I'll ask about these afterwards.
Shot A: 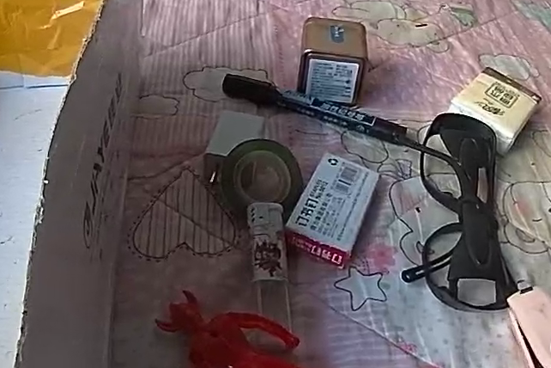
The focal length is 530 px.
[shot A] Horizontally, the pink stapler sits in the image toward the right.
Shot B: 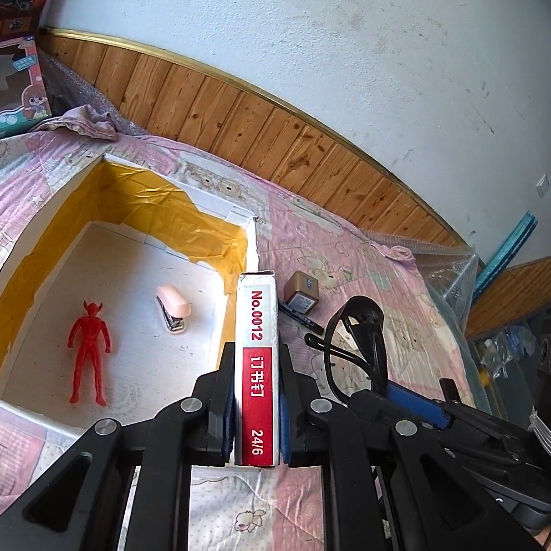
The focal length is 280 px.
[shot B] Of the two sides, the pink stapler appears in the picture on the left.
